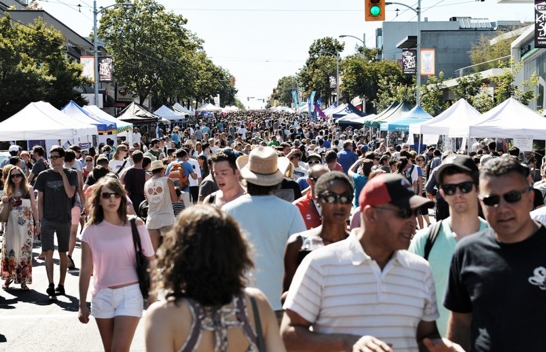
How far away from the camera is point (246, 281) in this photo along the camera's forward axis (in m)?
2.94

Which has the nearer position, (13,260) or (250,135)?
(13,260)

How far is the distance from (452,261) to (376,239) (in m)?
0.51

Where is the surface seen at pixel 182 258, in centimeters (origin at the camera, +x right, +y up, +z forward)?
(-33, -30, 276)

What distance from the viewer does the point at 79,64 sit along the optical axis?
42438 mm

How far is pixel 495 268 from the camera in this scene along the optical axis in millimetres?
3170

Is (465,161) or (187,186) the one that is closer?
(465,161)

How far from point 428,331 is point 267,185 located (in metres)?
2.22

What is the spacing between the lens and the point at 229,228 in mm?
2855

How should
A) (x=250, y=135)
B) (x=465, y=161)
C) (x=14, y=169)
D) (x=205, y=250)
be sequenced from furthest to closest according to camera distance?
(x=250, y=135), (x=14, y=169), (x=465, y=161), (x=205, y=250)

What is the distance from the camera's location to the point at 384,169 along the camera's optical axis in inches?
460

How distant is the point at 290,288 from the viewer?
320cm

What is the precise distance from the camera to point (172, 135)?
31359 millimetres

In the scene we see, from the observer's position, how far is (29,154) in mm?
17719

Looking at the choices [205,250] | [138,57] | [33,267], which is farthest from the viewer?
[138,57]

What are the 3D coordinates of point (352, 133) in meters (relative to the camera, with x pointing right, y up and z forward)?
(4.16, 2.21, 39.97)

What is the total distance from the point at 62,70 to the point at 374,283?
39.6 metres

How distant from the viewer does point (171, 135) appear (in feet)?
111

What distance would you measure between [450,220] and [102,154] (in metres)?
9.72

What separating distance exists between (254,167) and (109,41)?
179ft

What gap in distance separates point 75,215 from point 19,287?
1.28m

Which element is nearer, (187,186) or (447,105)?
(187,186)

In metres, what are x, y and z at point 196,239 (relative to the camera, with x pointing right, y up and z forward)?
(-0.28, -0.23, 2.77)
